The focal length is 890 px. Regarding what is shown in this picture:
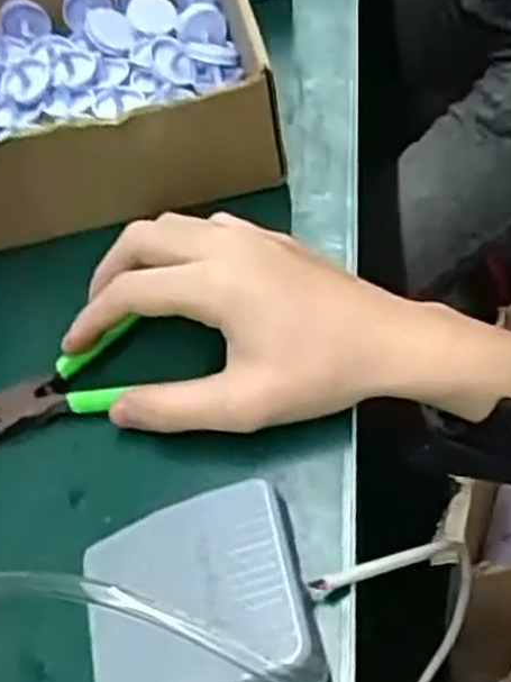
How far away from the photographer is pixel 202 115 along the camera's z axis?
0.449 metres

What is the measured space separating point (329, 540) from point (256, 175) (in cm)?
21.1

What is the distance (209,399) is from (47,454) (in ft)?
0.273

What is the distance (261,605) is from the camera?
0.314 m

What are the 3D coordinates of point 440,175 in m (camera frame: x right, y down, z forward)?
(0.164, -0.144, 0.783)

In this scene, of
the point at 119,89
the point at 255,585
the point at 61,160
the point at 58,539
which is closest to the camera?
the point at 255,585

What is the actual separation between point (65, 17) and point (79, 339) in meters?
0.267

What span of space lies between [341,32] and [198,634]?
1.353ft

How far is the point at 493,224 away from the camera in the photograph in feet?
2.595

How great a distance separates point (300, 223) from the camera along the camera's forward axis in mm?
486

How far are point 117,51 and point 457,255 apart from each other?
349mm

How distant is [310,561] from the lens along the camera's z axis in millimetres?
359

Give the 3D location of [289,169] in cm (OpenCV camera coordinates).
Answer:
(1.9, -9.2, 49.3)

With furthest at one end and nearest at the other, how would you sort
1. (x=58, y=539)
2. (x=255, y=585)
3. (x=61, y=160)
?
1. (x=61, y=160)
2. (x=58, y=539)
3. (x=255, y=585)

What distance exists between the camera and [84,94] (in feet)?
1.821

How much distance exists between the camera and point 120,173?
0.459 m

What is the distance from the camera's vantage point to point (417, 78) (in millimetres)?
1091

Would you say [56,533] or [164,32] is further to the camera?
[164,32]

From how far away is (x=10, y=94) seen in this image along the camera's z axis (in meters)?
0.553

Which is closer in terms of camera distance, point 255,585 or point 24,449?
point 255,585

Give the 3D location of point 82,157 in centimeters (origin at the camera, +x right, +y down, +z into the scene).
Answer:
(-8.2, -8.7, 44.8)

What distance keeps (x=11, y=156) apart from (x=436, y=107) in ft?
2.469

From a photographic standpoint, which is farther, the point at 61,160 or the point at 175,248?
the point at 61,160
